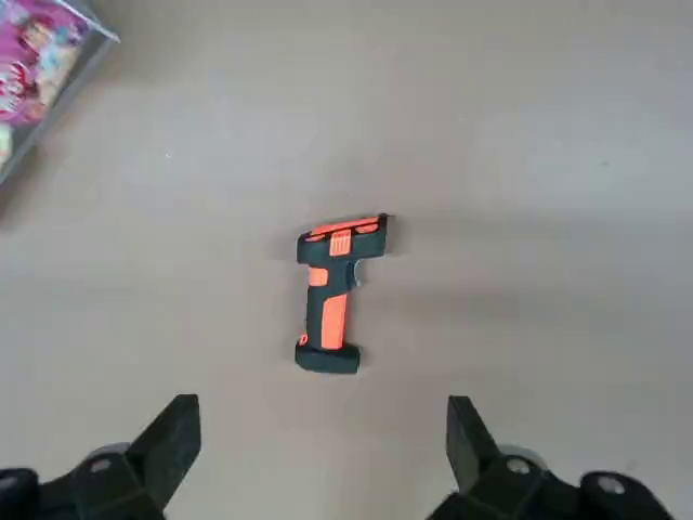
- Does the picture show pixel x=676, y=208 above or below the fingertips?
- In the picture, pixel x=676, y=208 is above the fingertips.
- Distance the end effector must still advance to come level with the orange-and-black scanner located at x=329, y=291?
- Estimated 31.8 cm.
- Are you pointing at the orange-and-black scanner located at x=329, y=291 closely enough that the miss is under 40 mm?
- yep
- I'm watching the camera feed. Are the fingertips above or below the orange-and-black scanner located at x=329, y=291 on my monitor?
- In the image, the fingertips are below the orange-and-black scanner located at x=329, y=291.
